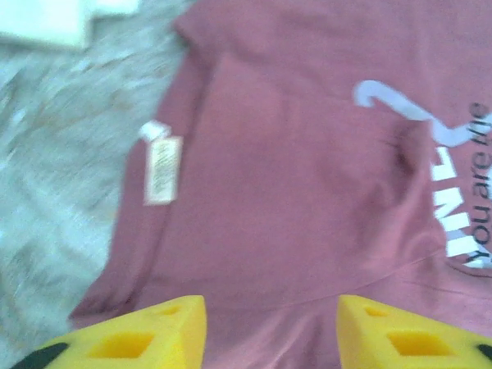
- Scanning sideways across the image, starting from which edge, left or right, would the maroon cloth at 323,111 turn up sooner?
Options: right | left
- right
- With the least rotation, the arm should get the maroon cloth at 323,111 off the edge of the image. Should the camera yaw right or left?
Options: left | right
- left
